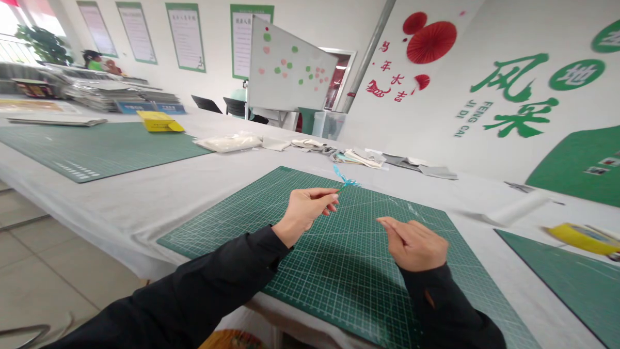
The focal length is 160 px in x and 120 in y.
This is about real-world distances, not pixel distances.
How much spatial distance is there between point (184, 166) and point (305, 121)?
2.237m

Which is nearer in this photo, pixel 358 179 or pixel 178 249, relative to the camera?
pixel 178 249

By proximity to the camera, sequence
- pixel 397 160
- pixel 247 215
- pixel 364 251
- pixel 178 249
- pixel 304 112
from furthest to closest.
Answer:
pixel 304 112 → pixel 397 160 → pixel 247 215 → pixel 364 251 → pixel 178 249

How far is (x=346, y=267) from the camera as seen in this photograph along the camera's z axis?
28.3 cm

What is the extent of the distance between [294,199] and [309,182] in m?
0.278

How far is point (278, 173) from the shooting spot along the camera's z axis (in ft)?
1.898

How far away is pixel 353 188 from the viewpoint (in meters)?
0.576

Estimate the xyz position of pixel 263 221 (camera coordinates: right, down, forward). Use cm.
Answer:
(-10.5, 14.0, 35.3)

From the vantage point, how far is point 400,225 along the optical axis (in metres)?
0.246

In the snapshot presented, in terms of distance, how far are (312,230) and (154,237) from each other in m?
0.296

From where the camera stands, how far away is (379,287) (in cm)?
26.0

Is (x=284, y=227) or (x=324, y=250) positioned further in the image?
(x=324, y=250)

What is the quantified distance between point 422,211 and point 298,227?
474mm

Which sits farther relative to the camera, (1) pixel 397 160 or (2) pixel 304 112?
(2) pixel 304 112

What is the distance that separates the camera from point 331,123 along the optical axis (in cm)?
261.9

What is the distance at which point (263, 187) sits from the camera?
0.480 metres

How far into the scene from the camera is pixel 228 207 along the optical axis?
1.231 feet

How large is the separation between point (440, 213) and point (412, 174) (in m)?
0.394

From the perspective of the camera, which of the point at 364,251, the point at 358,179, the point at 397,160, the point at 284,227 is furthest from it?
the point at 397,160

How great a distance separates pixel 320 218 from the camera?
39.3 cm

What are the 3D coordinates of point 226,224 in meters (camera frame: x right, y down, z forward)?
(-0.175, 0.139, 0.326)

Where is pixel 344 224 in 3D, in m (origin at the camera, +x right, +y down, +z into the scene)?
(0.084, 0.161, 0.387)

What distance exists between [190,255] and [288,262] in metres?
0.163
